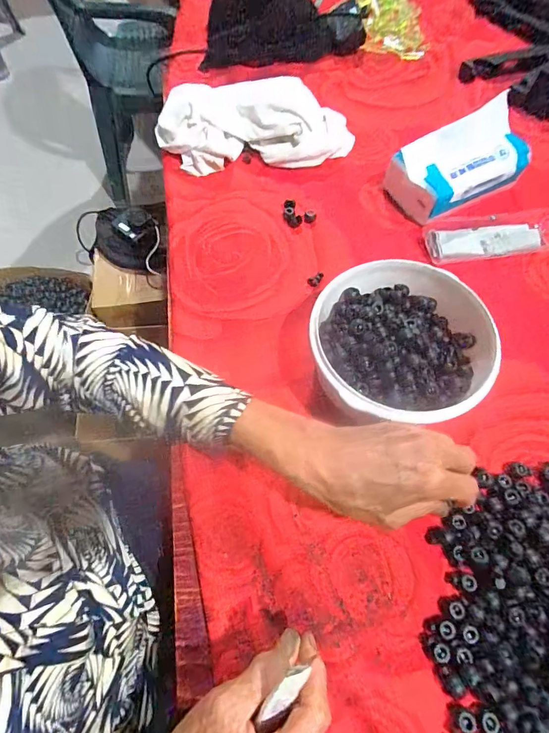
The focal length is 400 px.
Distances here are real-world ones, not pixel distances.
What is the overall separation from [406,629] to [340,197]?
47.9cm

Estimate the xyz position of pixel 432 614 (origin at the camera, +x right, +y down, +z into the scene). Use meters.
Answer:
(0.126, 0.198, 0.317)

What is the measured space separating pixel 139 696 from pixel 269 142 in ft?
2.073

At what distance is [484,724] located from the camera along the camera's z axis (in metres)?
0.276

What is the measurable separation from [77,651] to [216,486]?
14.9 cm

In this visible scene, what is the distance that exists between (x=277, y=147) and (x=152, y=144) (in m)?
0.800

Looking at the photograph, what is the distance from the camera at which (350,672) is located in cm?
29.5

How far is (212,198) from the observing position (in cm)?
53.1

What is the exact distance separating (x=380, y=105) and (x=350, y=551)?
627 millimetres

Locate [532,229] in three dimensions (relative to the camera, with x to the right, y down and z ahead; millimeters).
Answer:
(309, -164, 476)

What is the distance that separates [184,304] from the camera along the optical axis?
0.452 meters

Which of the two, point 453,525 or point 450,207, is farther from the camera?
point 450,207

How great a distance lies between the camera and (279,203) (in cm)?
51.9

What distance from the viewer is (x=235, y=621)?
12.31 inches

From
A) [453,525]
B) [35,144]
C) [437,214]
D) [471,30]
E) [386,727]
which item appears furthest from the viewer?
[35,144]

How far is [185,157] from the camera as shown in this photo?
539 millimetres

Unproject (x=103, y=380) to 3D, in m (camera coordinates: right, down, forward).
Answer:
(-0.133, 0.011, 0.310)

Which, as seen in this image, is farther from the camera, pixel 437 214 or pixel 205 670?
pixel 437 214

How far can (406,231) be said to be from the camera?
0.497 meters

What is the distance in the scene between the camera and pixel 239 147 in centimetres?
56.3

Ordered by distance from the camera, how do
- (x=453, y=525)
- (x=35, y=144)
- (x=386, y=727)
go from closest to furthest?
(x=386, y=727), (x=453, y=525), (x=35, y=144)

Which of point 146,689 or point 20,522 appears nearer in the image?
point 20,522

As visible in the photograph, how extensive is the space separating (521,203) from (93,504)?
2.013 feet
